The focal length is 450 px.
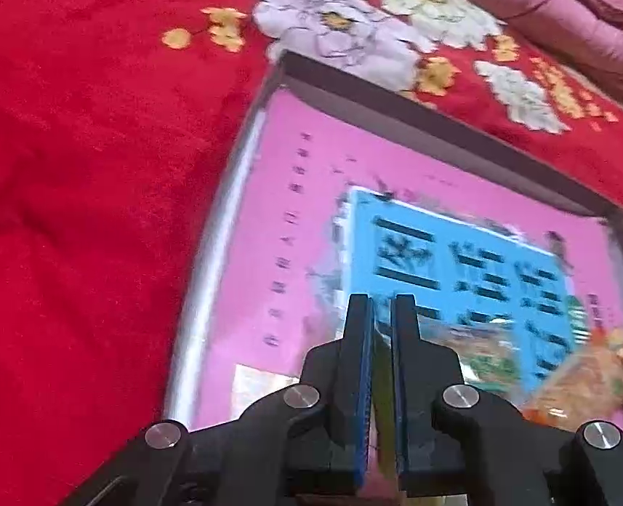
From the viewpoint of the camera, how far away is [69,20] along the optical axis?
0.219 m

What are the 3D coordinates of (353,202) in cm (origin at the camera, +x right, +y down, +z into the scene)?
(2.3, -2.7, 24.2)

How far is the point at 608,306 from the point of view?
0.277 m

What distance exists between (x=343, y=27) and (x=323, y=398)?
30.5 cm

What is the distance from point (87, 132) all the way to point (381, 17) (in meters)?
0.258

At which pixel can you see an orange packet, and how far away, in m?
(576, 376), 0.202 m

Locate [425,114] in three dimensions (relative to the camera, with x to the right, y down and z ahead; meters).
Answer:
(0.073, -0.089, 0.273)

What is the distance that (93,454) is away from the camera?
5.21 inches

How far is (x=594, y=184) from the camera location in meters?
0.349

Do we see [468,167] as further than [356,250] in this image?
Yes

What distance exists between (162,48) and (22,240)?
146 millimetres

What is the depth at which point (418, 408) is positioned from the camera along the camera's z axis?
8.3 cm

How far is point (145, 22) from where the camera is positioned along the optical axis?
246 mm

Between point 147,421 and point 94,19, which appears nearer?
point 147,421

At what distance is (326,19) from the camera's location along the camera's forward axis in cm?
31.4

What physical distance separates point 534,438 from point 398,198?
0.202 meters

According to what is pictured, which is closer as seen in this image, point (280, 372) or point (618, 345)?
point (280, 372)

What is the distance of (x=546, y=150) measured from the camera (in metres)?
0.336
